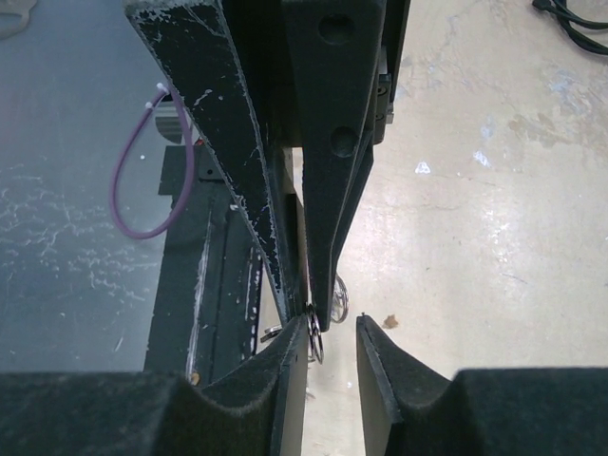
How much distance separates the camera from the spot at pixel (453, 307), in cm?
41.8 cm

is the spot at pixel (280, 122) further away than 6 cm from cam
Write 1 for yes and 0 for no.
1

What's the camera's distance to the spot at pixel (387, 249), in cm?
44.8 cm

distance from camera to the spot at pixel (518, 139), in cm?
47.2 cm

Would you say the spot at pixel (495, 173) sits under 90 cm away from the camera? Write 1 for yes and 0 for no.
1

